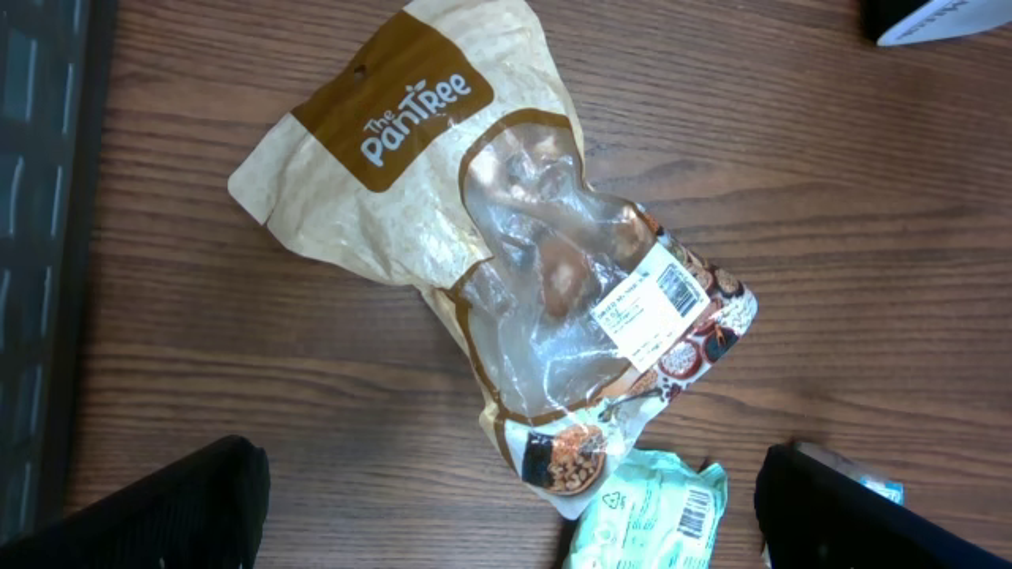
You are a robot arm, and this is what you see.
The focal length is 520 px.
The distance from the camera to the snack bag near (408,180) is 199 millimetres.
For the white barcode label near (652,307), the width is 46 millimetres.
A straight line from the snack bag near (408,180) to the white barcode label near (652,307) would be 120 millimetres long.
